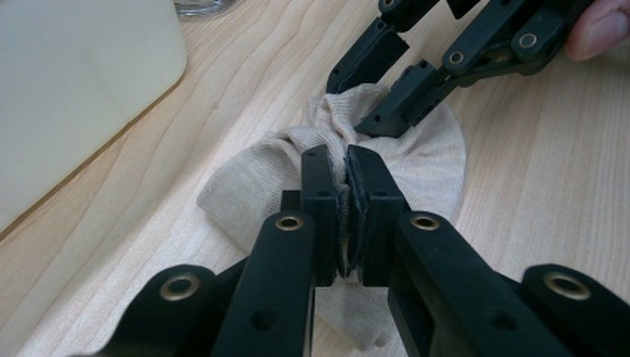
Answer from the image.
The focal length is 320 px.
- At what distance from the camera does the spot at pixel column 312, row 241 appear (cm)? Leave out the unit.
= 6.7
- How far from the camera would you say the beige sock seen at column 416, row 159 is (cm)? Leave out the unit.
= 13.8
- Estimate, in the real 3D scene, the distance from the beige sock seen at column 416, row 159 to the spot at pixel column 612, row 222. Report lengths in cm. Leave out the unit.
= 9.6
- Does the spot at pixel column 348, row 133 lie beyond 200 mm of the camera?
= no
